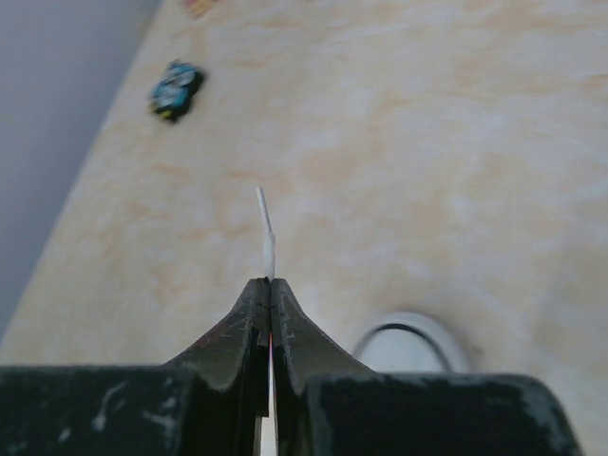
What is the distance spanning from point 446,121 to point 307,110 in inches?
5.04

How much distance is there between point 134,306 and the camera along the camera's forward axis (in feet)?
1.351

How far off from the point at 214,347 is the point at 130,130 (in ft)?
1.567

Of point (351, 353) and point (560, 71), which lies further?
point (560, 71)

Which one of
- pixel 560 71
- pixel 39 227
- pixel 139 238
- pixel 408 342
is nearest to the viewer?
pixel 408 342

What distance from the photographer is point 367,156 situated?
1.167 ft

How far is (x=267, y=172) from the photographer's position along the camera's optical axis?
1.288 ft

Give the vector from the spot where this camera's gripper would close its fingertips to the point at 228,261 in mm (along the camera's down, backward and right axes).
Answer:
(10, -233, -58)

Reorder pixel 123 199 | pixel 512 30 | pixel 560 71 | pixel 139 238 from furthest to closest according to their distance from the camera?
1. pixel 123 199
2. pixel 139 238
3. pixel 512 30
4. pixel 560 71

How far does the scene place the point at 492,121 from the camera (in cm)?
32.2

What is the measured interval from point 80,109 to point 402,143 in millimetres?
450

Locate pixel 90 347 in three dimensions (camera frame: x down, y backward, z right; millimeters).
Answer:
(127, -421, -226)

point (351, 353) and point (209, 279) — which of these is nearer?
point (351, 353)

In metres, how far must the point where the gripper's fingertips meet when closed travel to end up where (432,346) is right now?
0.154

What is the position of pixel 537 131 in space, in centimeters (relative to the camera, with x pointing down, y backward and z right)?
(-7.0, -30.6, 16.9)

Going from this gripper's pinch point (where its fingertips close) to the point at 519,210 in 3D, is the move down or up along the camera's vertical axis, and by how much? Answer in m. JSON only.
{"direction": "up", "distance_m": 0.034}

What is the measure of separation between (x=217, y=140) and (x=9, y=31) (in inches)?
11.31

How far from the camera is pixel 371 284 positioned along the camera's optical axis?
323mm

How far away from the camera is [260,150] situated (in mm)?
404

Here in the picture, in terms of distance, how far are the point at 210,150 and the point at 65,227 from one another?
22.3cm

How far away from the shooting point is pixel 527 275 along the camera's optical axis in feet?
0.927

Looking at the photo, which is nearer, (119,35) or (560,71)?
(560,71)

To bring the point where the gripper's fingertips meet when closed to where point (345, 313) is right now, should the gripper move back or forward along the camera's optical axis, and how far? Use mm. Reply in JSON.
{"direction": "forward", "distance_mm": 176}

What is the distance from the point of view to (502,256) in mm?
292

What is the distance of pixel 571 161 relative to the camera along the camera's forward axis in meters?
0.292

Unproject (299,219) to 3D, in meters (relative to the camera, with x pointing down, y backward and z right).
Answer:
(-0.007, -0.364, -0.004)

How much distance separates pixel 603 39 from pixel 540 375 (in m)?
0.243
